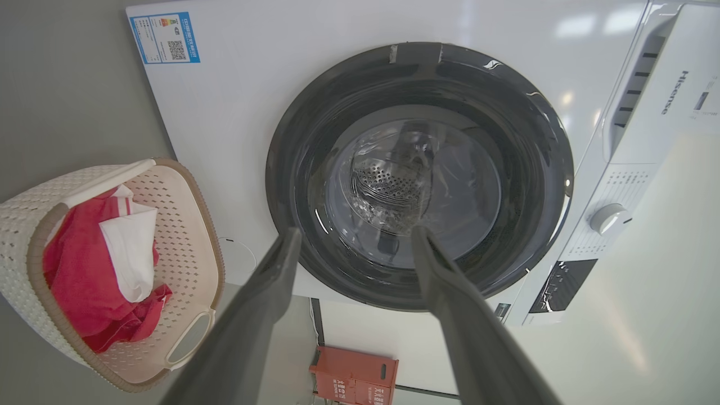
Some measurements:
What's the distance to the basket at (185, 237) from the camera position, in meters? Roughly 0.482 m from the viewpoint.
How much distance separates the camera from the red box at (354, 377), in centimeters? 138.3 cm, roughly.
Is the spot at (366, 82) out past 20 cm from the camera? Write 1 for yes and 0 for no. 1
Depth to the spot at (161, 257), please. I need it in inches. The spot at (161, 257) sits about 19.7 in away.
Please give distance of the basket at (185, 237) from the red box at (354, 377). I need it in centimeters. Best guess: 128.4 cm.
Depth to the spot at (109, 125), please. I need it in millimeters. Roughly 417 mm from the viewpoint.
